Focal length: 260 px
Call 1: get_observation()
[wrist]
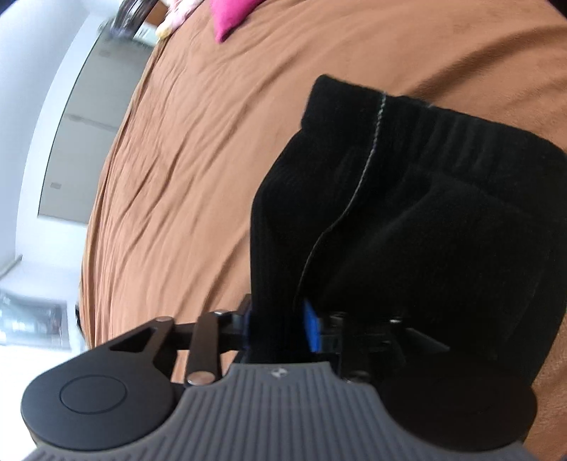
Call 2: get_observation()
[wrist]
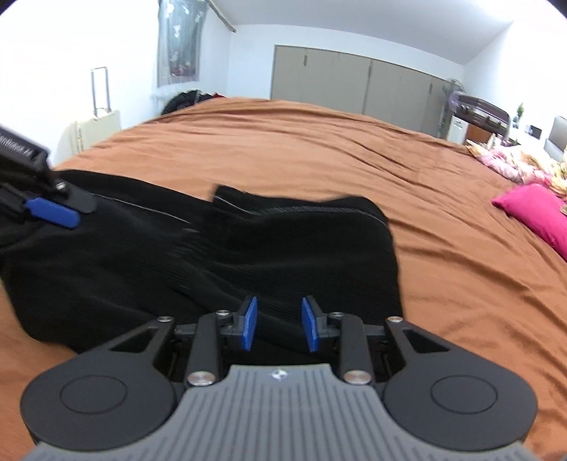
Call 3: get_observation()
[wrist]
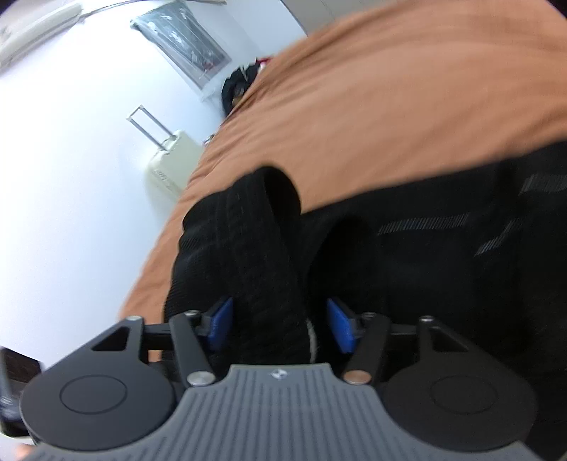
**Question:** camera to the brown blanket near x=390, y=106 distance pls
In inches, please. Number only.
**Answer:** 12.1

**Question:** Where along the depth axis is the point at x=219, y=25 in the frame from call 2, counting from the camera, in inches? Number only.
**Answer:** 97.6

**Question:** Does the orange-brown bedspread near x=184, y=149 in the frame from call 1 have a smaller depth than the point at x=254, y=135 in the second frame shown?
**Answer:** yes

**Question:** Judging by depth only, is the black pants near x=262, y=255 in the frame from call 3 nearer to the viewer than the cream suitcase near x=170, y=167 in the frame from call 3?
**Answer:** yes

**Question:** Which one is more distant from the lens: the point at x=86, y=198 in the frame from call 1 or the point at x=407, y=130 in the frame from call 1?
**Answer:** point at x=86, y=198 in the frame from call 1

